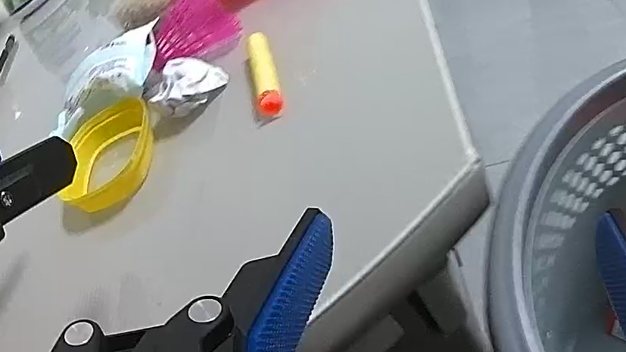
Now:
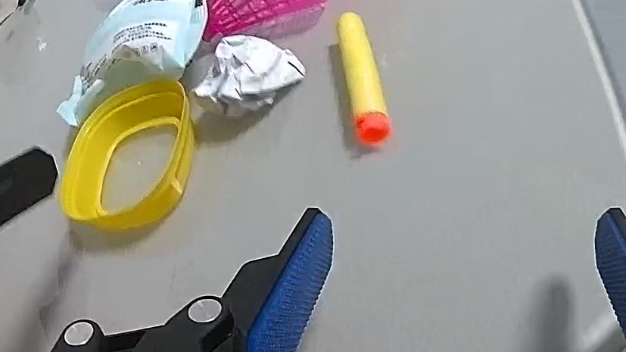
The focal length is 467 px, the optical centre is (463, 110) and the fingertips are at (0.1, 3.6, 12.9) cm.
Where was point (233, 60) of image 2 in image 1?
[176, 75]
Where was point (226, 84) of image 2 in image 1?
[172, 90]
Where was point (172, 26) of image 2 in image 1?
[131, 60]
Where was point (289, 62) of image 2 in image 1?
[216, 73]
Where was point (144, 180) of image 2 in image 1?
[118, 173]
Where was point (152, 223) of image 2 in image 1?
[123, 200]
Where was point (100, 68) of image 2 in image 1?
[80, 98]
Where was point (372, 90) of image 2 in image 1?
[270, 79]
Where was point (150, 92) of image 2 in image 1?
[118, 111]
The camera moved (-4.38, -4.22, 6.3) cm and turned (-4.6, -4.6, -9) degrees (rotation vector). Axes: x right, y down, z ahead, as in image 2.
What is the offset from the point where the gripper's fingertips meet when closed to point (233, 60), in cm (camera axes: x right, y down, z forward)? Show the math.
Same point in image 1: (176, 75)
Lens distortion: too large to triangulate
Estimated depth ≈ 17.9 cm
Right of the camera ≈ -9.7 cm
Down from the camera ≈ -2.1 cm
From the fingertips = (right, down, depth) − fingertips = (-9.7, -2.1, 17.9) − (0.1, 3.6, 12.9) = (-9.8, -5.7, 5.0) cm
Between the fingers? no
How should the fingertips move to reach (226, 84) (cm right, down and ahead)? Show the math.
Same point in image 1: (172, 90)
Lens distortion: too large to triangulate
Estimated depth ≈ 16.9 cm
Right of the camera ≈ -9.4 cm
Down from the camera ≈ -1.1 cm
From the fingertips = (right, down, depth) − fingertips = (-9.4, -1.1, 16.9) − (0.1, 3.6, 12.9) = (-9.5, -4.7, 4.0) cm
Between the fingers? no
